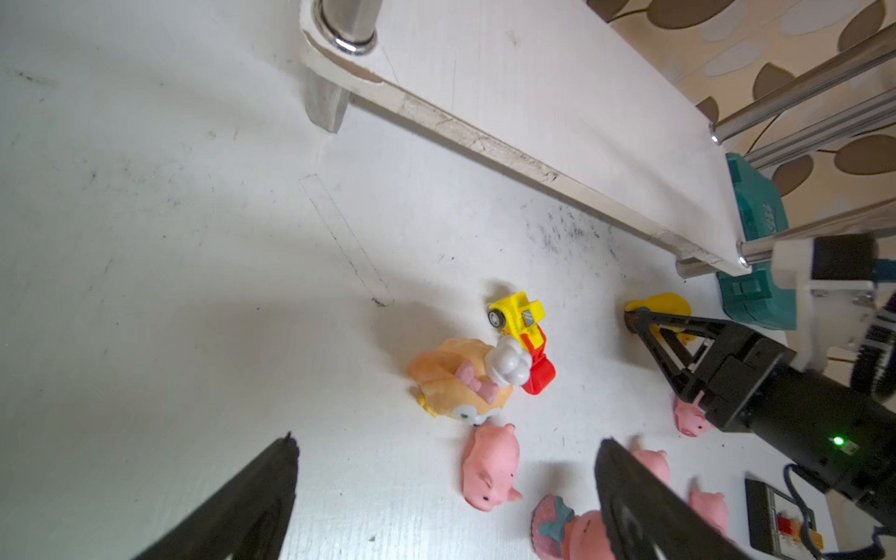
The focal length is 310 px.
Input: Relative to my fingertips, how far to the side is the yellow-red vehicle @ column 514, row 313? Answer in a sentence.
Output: The lateral shift required before the jaws line up with the yellow-red vehicle @ column 514, row 313 is 4.9cm right.
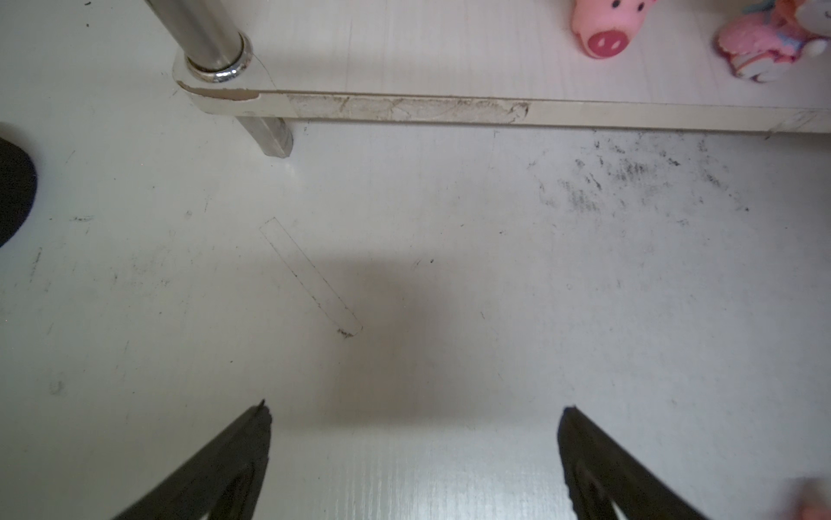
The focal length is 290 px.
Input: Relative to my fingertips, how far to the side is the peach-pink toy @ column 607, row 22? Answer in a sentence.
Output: The lateral shift required before the jaws line up with the peach-pink toy @ column 607, row 22 is 8.8cm right.
